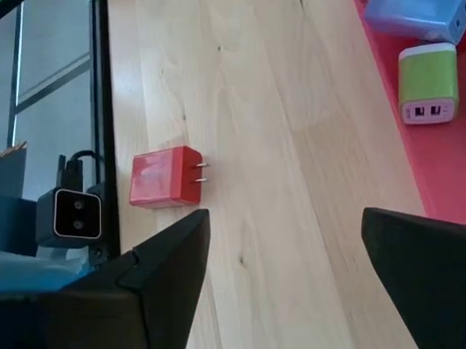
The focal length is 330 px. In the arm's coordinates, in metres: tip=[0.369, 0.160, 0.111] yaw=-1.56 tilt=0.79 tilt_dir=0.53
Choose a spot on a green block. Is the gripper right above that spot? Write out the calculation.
Green block: pixel (429, 84)
Where the gripper would land: (359, 248)
Gap right in the picture ~ 0.054 m
Gap up in the picture ~ 0.090 m
Picture right, in the arm's axes = (cos(yaw), sin(yaw)) = (cos(-1.56), sin(-1.56)) = (0.011, -1.000)
Picture up, in the arm's axes = (-sin(yaw), cos(yaw)) = (1.000, 0.011)
Move = gap right * picture right + gap up * picture up = 0.054 * (0.011, -1.000) + 0.090 * (1.000, 0.011) = (0.091, -0.053) m
New position = tip + move = (0.369, 0.160) + (0.091, -0.053) = (0.460, 0.107) m
Length of the move = sqrt(0.091**2 + (-0.053)**2) = 0.105 m
Lined up (within 0.02 m)? 0.105 >= 0.02, so no
